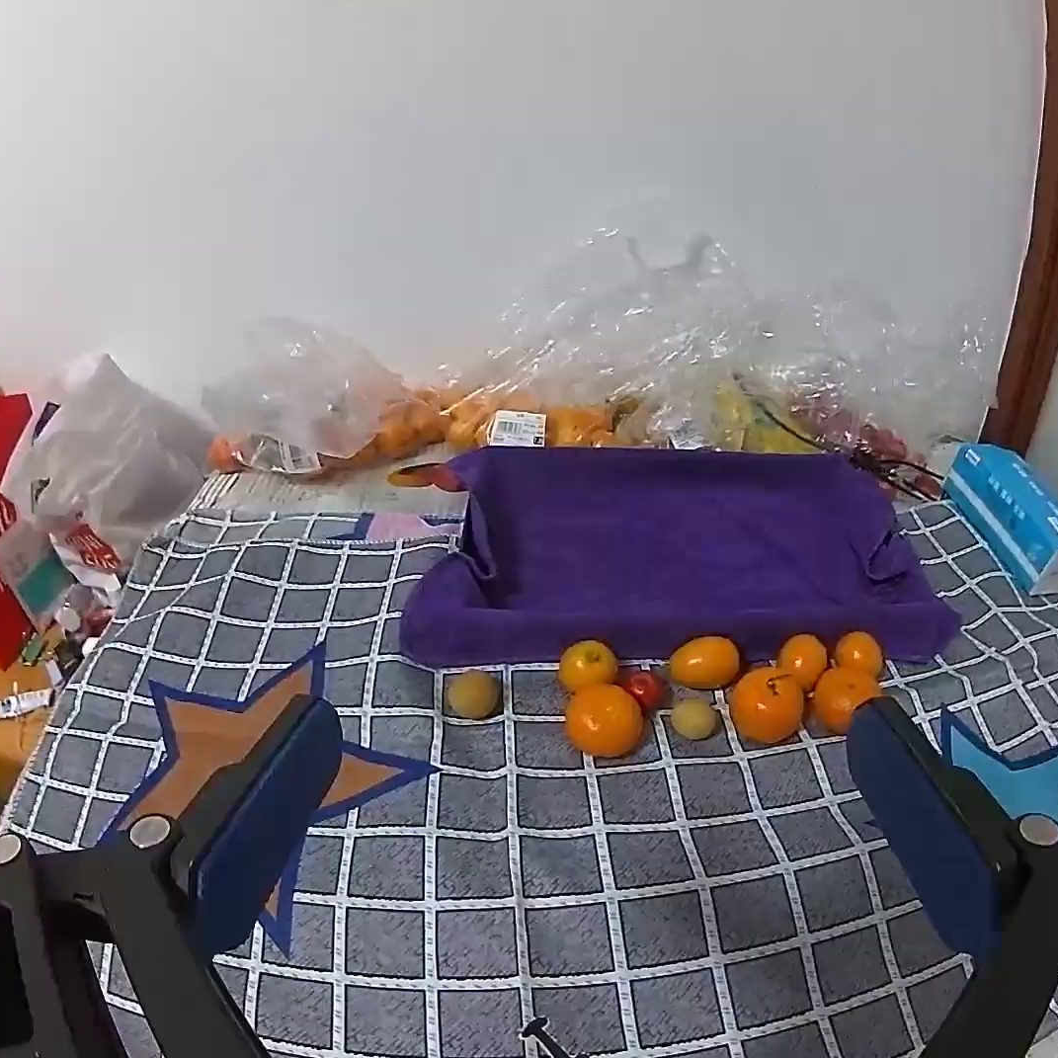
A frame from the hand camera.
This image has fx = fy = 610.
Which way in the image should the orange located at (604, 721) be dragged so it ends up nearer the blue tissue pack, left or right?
right
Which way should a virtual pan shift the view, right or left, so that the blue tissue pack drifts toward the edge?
left
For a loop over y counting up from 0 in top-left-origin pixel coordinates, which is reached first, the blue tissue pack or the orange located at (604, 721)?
the blue tissue pack
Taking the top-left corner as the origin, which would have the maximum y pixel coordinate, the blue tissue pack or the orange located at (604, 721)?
the orange
